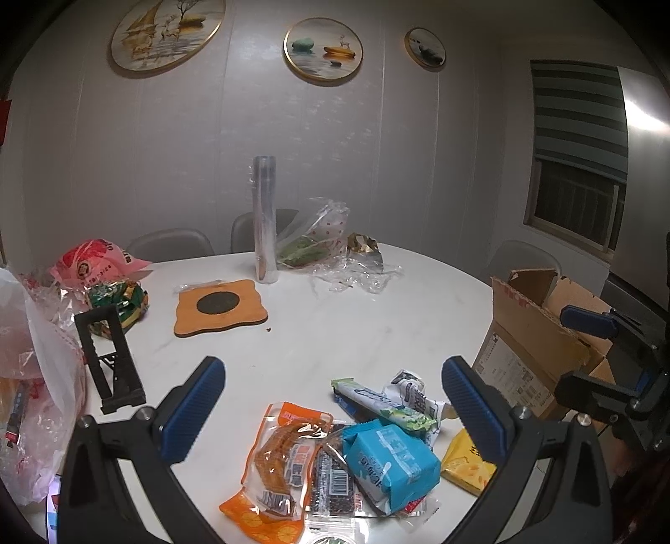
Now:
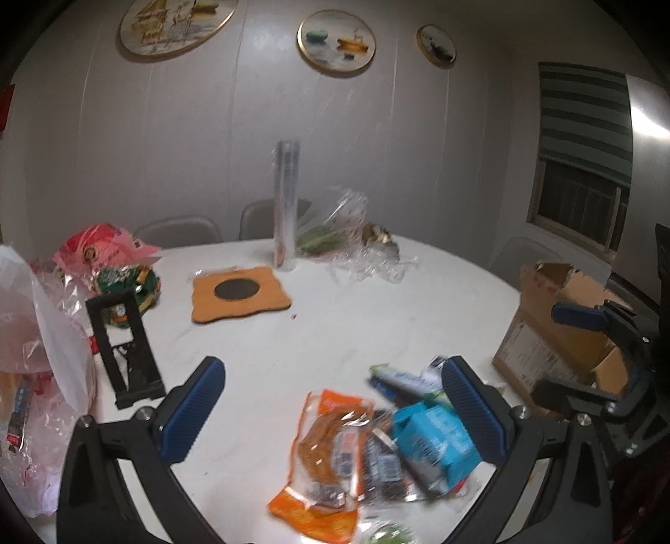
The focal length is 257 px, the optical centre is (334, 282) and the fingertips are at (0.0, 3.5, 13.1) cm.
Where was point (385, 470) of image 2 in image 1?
[333, 485]
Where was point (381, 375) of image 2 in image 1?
[342, 390]
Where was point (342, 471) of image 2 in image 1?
[293, 482]
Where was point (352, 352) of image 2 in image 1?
[321, 365]
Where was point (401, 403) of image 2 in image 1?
[360, 418]
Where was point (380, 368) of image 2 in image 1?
[340, 383]
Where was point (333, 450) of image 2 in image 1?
[287, 460]
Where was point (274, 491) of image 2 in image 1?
[229, 494]
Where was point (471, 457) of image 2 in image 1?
[423, 479]
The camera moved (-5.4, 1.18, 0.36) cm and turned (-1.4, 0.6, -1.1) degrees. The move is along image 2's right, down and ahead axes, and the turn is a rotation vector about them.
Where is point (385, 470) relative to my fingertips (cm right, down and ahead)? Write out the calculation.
Same point in image 1: (333, 485)
Lens distortion: too large to triangulate
Depth ≈ 19.2 cm
Right of the camera ≈ 4.8 cm
Down from the camera ≈ 17.8 cm
From the fingertips = (right, down, depth) − fingertips = (4.8, 17.8, 19.2) − (0.0, 3.5, 13.1) = (4.8, 14.3, 6.1) cm
Between the fingers? no
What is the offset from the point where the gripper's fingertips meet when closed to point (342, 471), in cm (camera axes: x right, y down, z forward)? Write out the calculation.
Same point in image 1: (293, 482)
Lens distortion: too large to triangulate
Depth ≈ 19.5 cm
Right of the camera ≈ 0.8 cm
Down from the camera ≈ 17.9 cm
From the fingertips = (right, down, depth) − fingertips = (0.8, 17.9, 19.5) − (0.0, 3.5, 13.1) = (0.8, 14.4, 6.4) cm
Between the fingers? no
